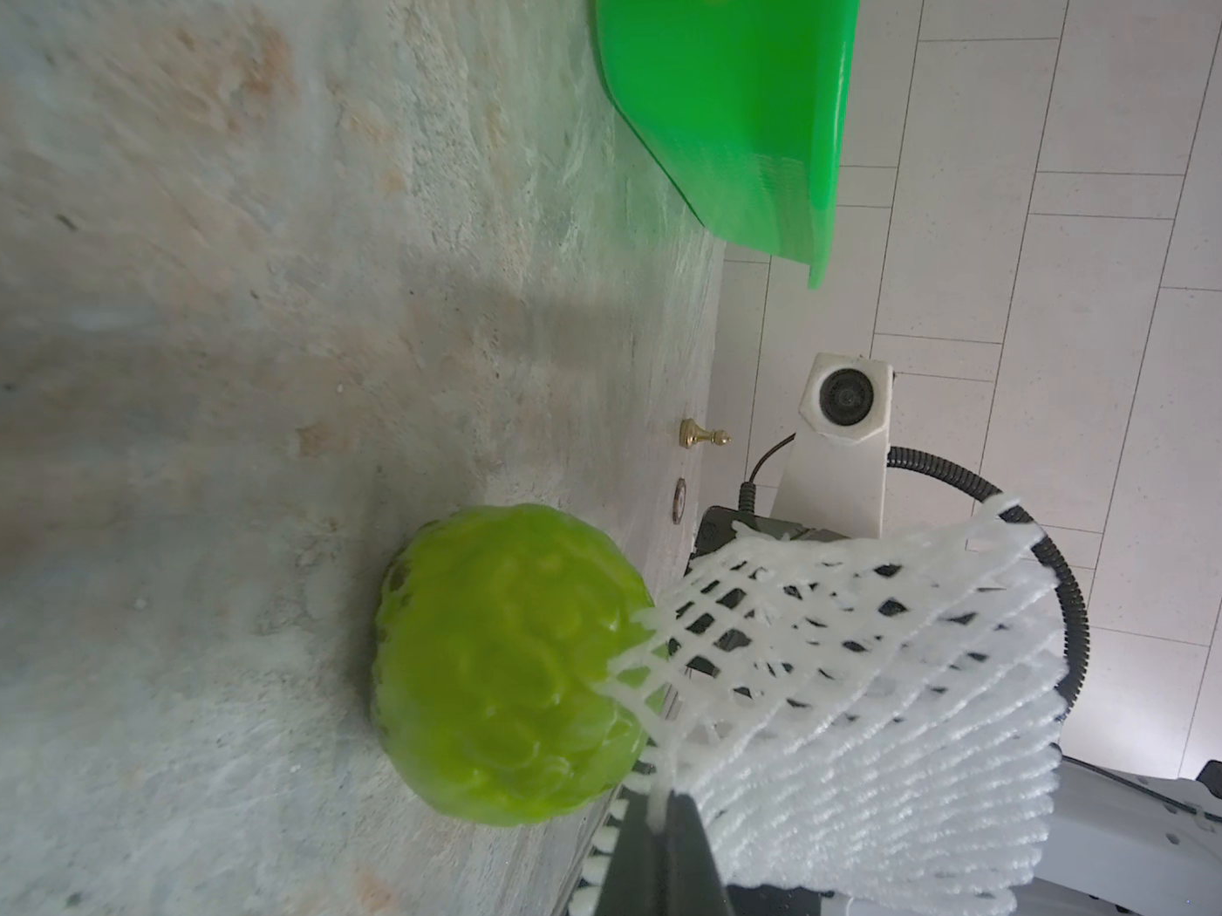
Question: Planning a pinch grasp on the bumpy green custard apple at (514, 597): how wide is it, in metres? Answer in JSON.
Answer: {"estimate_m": 0.051}

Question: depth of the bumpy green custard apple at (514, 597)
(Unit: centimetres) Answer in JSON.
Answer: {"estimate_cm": 12.6}

